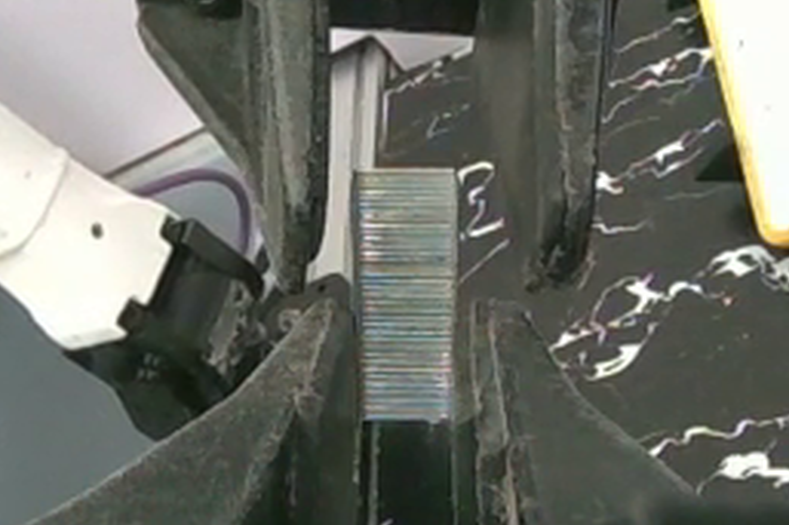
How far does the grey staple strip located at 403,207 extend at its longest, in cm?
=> 3 cm
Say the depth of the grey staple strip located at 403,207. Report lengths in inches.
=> 6 in
